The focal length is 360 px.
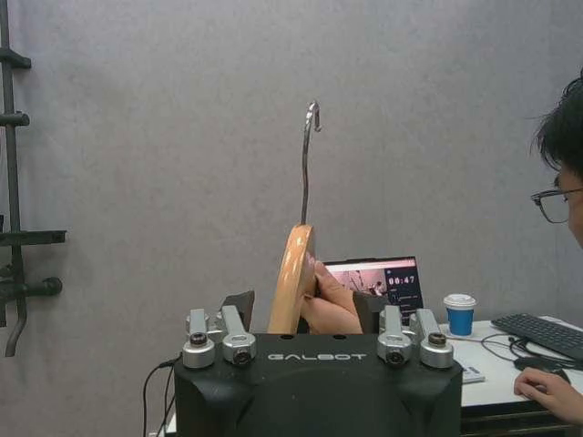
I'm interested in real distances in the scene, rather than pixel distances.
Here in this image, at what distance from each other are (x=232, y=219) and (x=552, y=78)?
1244 mm

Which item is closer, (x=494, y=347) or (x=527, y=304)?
(x=494, y=347)

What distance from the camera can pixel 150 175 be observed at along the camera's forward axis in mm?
1182

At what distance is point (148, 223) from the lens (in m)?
1.18

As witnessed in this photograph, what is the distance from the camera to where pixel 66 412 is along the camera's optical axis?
1.17 metres

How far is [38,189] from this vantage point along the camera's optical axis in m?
1.16

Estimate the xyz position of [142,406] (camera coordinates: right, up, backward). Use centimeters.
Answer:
(-48.1, -61.7, -117.6)

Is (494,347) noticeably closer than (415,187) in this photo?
Yes

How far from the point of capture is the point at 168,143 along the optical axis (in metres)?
1.19

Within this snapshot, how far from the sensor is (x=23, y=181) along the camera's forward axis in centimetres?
115.3

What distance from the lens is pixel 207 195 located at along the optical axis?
1.20 metres

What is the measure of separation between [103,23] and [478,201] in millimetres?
1416

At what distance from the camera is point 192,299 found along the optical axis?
119.7 cm

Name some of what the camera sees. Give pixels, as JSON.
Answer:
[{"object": "light wooden hanger", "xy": [293, 273]}, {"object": "metal hook", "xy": [305, 155]}]

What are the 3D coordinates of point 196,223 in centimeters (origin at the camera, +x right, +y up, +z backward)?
(-30.4, -0.9, -119.5)

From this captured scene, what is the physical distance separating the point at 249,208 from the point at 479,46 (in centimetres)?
99.6

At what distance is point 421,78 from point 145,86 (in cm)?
94.3
